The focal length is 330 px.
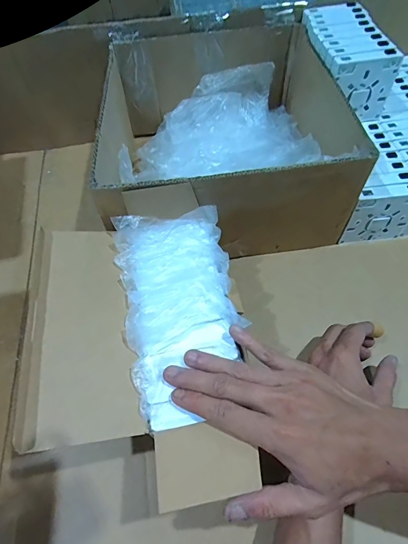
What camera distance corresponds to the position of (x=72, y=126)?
0.598 m

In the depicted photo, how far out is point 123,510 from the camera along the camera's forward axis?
1.016 ft

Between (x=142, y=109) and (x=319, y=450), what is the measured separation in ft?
1.918

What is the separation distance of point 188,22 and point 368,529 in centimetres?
65.3

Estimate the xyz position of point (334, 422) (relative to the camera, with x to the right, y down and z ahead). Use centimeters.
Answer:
(9.3, 10.7, 23.8)

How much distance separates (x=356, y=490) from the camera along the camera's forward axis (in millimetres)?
227

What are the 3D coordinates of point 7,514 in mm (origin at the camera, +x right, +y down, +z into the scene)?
(-183, 226, 311)

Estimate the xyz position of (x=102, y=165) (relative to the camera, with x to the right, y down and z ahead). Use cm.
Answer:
(-11.3, -11.9, 37.2)

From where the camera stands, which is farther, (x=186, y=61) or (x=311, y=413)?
(x=186, y=61)

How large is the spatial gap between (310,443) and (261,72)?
0.564 metres

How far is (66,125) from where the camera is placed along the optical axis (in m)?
0.595

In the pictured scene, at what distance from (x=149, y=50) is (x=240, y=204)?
29.6 centimetres

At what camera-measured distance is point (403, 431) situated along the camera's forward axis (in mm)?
238

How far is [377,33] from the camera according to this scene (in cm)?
45.2

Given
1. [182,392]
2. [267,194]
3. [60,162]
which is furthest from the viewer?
[60,162]

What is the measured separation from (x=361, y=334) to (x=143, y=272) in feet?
0.762

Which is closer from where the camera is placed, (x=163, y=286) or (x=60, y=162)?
(x=163, y=286)

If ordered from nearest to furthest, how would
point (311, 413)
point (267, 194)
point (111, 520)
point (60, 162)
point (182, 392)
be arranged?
1. point (311, 413)
2. point (182, 392)
3. point (111, 520)
4. point (267, 194)
5. point (60, 162)

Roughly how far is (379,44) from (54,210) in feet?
1.696

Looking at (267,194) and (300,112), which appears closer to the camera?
(267,194)

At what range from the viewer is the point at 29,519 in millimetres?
309

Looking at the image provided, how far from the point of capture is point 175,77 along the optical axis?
551 mm

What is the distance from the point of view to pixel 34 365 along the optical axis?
27.2 centimetres
